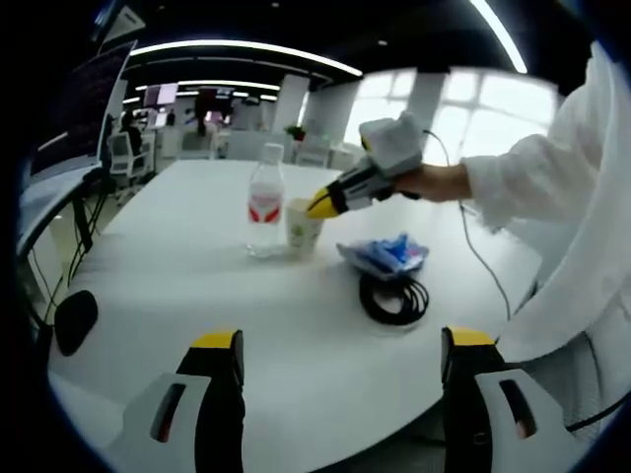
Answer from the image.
Q1. Between point (354, 272) and the white table @ (177, 266), which is further from where the shot was taken?
A: point (354, 272)
B: the white table @ (177, 266)
A1. A

Q2. Report the depth value at the paper cup @ (302, 229).
A: 332 mm
B: 202 mm
A2. A

Q3. Which lies at the greater depth: the blue packet @ (386, 254) or point (325, 130)?
A: point (325, 130)
B: the blue packet @ (386, 254)
A3. A

Q4. which is nearer, point (484, 213) or point (336, 235)
A: point (484, 213)
B: point (336, 235)
A4. A

Q5. How far away does point (382, 261) sit from the point where this was shot?
A: 314 mm
B: 86 mm
C: 45 mm
D: 165 mm
A5. A

Q6. What's the distance to point (418, 369) from the camera position?
A: 44 mm
B: 208 mm
C: 96 mm
A6. B

Q7. In the actual world, the paper cup @ (302, 229) is how far from point (382, 261)?
A: 135 mm
B: 462 mm
C: 250 mm
D: 73 mm
A7. A

